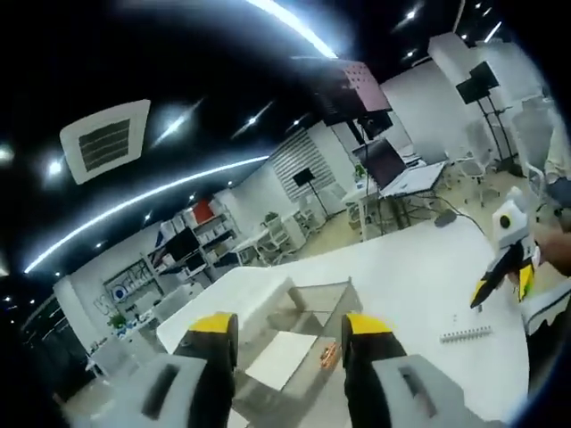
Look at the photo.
[request] What's the z-distance of point (237, 133) from the camera? Report lengths in metres. Answer in JSON.
[reply] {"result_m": 3.33}
[request] How far is it from point (391, 316) over to point (307, 135)? Report lengths in metres. Answer in JSON.
[reply] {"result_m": 5.09}
[request] how far between point (352, 198) and point (150, 146)
Report lengths in metres. Answer in JSON.
[reply] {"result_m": 2.89}
[request] Work out how far point (375, 315) is from the camera's viewpoint. Report lengths in metres. Answer in JSON.
[reply] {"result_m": 0.38}
[request] Does point (271, 102) lie farther from the camera than point (352, 198)? Answer in JSON.
[reply] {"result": true}
[request] Please tell me whether point (150, 146) or point (307, 135) is farther from the camera. Answer in JSON.
[reply] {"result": "point (307, 135)"}
[request] How far would I have to move to get from point (271, 102) to point (237, 133) in a straight line? Report lengths in metres. Answer in JSON.
[reply] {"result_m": 0.93}
